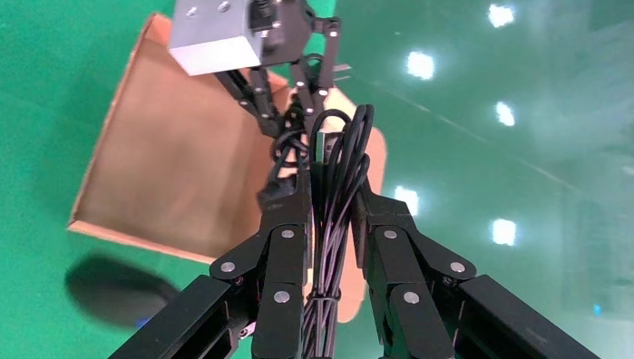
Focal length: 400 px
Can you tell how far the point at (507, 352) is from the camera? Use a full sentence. The distance between the lens and the point at (507, 352) is 8.3 centimetres.
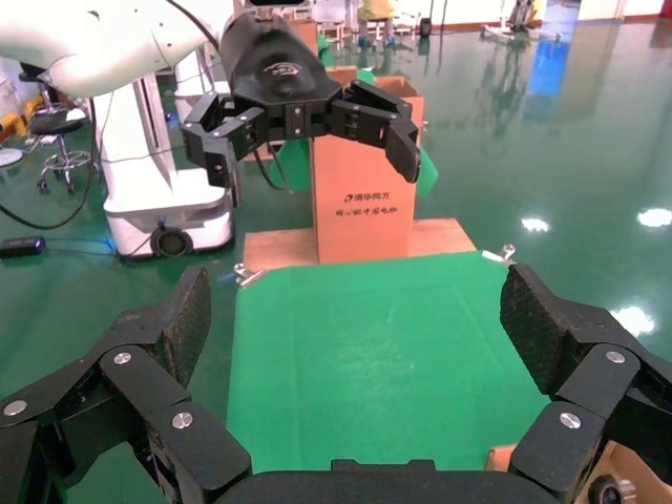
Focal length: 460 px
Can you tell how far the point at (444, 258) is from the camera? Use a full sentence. The distance between the lens and the point at (444, 258) is 100.5 centimetres.
